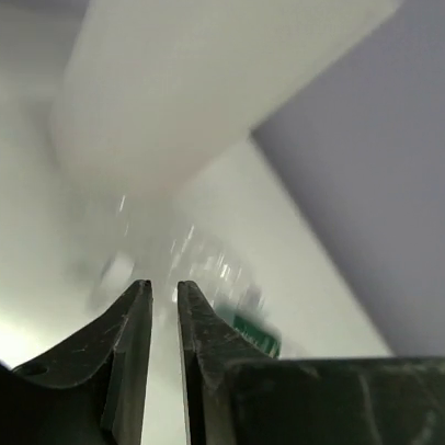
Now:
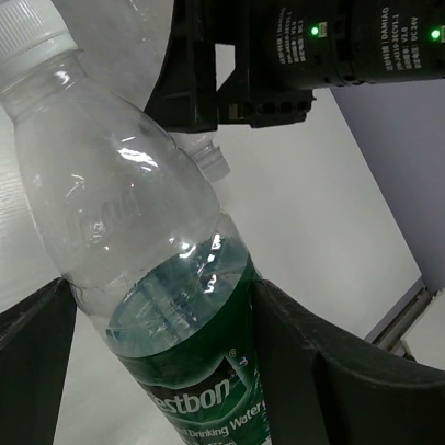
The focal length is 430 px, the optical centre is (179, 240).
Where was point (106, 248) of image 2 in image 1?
out of view
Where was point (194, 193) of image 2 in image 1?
moved
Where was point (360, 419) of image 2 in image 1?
on the gripper
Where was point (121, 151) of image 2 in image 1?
out of view
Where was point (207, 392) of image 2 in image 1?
moved
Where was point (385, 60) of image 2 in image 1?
moved
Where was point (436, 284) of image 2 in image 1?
hidden
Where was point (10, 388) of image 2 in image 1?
on the gripper
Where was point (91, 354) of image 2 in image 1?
out of view
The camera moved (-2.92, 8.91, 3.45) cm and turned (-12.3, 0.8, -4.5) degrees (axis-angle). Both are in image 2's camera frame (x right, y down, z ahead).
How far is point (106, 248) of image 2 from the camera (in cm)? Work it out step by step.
In image 1: out of view, so can't triangulate
Depth ≈ 12.6 cm
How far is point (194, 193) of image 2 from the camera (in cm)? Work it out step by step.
In image 1: it moved, so can't triangulate
Depth ≈ 13.9 cm
